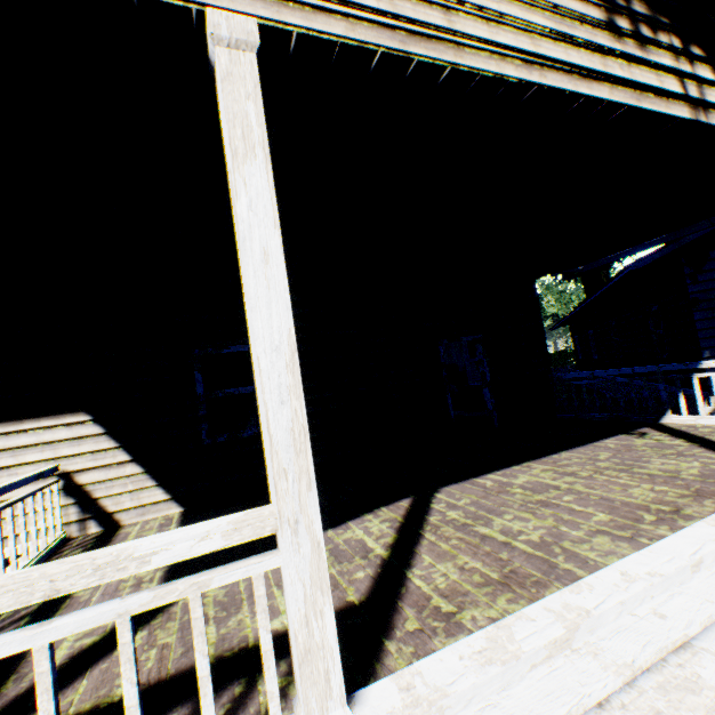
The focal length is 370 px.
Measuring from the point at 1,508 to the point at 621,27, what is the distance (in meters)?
7.46

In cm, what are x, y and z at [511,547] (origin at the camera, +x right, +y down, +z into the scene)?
(132, 164, 314)

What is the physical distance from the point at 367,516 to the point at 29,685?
3012mm

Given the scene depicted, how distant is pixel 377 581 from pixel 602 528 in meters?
2.06

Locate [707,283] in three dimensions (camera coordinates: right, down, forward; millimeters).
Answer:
(8567, -1792, 8954)

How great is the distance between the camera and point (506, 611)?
2.35 metres

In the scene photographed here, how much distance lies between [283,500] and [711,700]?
2.33 m

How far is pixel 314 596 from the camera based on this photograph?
165 centimetres

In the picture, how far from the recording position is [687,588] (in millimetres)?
2322

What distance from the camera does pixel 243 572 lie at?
1607mm

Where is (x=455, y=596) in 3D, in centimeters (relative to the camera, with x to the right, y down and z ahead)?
(69, 170, 258)

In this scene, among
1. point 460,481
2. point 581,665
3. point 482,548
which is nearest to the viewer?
point 581,665

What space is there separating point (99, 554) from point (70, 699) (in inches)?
62.8

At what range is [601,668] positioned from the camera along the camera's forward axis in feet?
6.03

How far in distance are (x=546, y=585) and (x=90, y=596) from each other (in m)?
3.96

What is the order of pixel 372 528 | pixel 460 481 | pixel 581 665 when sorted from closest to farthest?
pixel 581 665, pixel 372 528, pixel 460 481

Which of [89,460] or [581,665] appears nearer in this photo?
[581,665]

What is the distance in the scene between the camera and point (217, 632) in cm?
258

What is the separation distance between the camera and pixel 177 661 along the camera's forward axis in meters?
2.34

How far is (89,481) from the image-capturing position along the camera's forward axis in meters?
5.45

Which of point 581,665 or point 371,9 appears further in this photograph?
point 371,9

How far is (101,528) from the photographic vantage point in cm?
543

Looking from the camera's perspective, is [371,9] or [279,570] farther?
[279,570]
